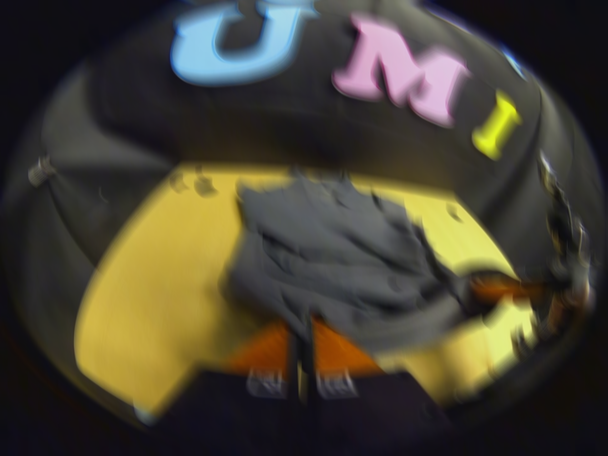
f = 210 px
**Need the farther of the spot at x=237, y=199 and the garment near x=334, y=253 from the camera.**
That would be the spot at x=237, y=199.

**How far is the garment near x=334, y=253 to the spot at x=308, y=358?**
approx 24.6 centimeters

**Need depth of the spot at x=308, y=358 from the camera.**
About 8.4 centimeters.

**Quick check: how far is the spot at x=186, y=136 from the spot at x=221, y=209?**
About 28.9 centimeters, straight-line.

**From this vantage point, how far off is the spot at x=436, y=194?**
The depth is 68.0 centimeters.

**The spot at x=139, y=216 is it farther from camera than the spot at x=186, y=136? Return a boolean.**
False

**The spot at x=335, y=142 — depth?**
About 51.6 centimeters from the camera.

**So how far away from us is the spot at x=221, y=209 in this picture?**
Estimated at 42.6 centimeters.

